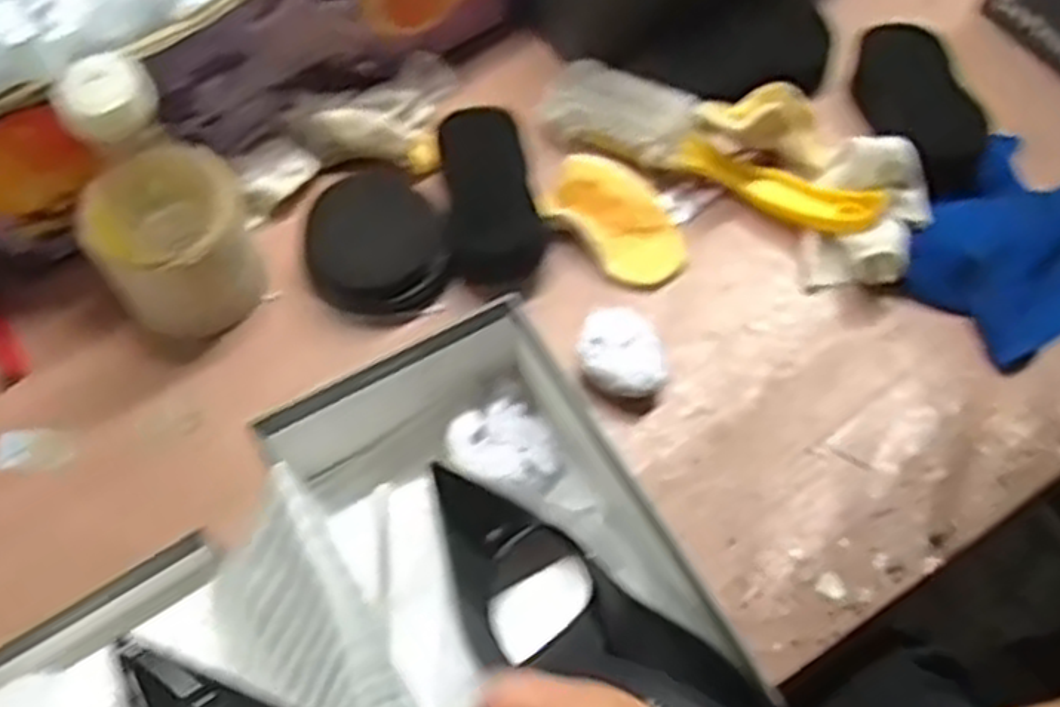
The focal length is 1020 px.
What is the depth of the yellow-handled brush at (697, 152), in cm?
66.7
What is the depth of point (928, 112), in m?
0.643
